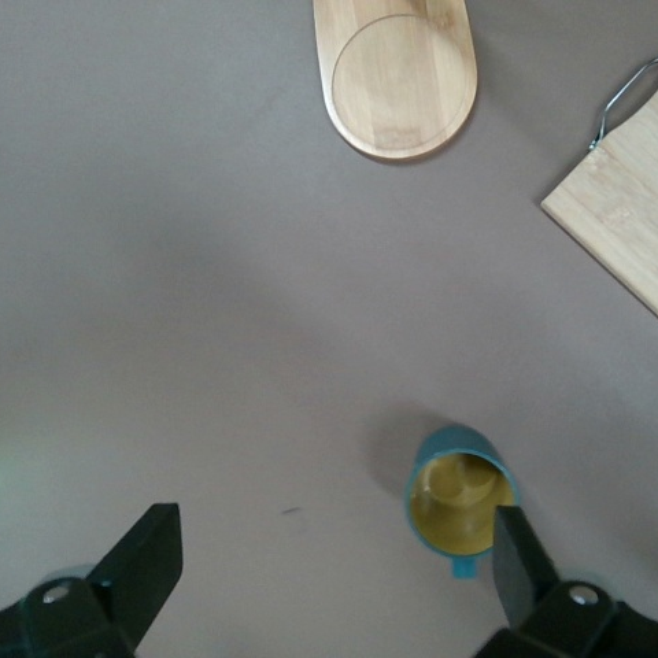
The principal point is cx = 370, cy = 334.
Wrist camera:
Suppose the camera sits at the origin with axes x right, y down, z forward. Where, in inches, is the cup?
3.1, 5.1, 18.8
